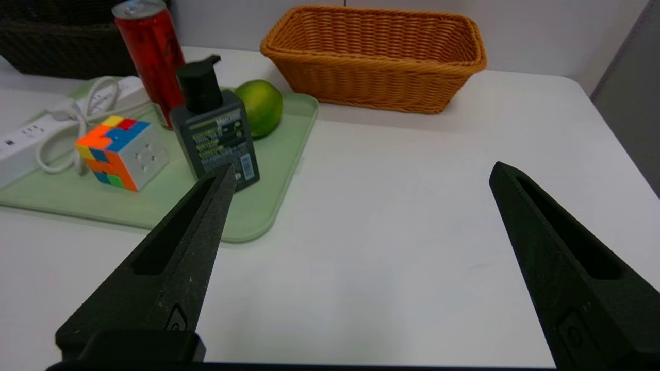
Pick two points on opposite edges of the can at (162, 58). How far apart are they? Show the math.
Real size ≈ 5.5 cm
Edge pixels: (136, 70), (181, 50)
Size in the image = √((181 − 136)² + (70 − 50)²) = 49 px
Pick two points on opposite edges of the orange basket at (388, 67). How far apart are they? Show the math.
Real size ≈ 27.0 cm
Edge pixels: (262, 53), (485, 66)
Size in the image = √((485 − 262)² + (66 − 53)²) = 223 px
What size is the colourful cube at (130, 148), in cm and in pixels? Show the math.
Real size ≈ 8.0 cm
Edge pixels: (94, 174), (155, 131)
Size in the image = √((155 − 94)² + (174 − 131)²) = 75 px
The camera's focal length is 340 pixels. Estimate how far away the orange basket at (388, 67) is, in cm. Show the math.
Distance = focal length × real size / size in the image = 340 × 27.0 / 223 = 41.2 cm
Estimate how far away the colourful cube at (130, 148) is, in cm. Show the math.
Distance = focal length × real size / size in the image = 340 × 8.0 / 75 = 36.3 cm
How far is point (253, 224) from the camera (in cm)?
33.3
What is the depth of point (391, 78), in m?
0.427
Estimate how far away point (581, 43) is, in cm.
52.2
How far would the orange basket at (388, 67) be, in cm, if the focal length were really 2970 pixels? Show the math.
Distance = focal length × real size / size in the image = 2970 × 27.0 / 223 = 359.6 cm
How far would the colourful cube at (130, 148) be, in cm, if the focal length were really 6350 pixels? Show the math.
Distance = focal length × real size / size in the image = 6350 × 8.0 / 75 = 677.3 cm
